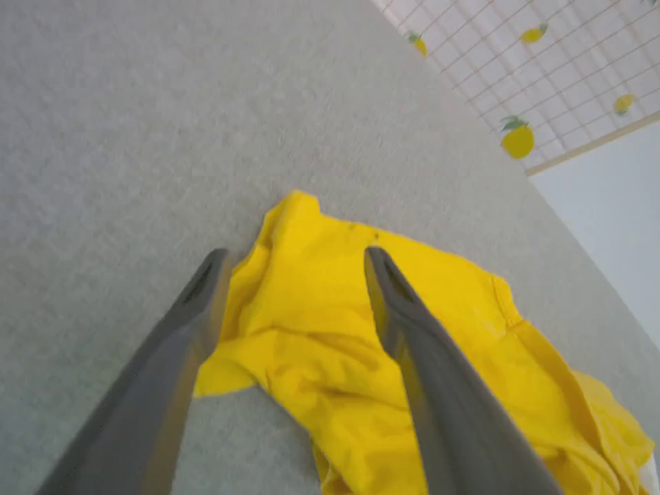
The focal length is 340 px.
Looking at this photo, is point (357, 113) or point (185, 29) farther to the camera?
point (357, 113)

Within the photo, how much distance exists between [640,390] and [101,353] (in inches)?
21.61

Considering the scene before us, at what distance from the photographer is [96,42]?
14.7 cm

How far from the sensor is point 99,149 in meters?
0.14

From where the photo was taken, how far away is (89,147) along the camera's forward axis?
0.436 ft

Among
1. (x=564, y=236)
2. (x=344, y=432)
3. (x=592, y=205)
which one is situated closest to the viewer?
(x=344, y=432)

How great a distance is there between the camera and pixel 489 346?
22.0cm

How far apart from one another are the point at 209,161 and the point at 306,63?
116mm

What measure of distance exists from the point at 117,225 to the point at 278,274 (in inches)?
2.86

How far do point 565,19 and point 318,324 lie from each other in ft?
2.77

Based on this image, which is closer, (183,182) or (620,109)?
(183,182)

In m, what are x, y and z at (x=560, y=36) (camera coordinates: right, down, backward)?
(0.461, -0.424, -0.695)

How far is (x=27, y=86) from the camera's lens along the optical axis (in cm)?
12.4

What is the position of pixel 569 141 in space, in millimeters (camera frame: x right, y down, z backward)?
(561, -251, -839)

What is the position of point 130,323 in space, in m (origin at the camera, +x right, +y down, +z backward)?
(-0.081, 0.031, -0.128)

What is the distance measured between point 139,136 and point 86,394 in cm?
11.4

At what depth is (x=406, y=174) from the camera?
0.25m

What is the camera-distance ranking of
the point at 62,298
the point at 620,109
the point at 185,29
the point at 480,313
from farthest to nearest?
the point at 620,109, the point at 480,313, the point at 185,29, the point at 62,298

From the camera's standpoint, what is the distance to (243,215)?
16.7 centimetres

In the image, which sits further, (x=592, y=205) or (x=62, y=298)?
(x=592, y=205)

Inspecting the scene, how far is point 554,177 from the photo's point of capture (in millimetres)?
1108

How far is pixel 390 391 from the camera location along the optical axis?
0.16m

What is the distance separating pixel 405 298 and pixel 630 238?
1445 millimetres
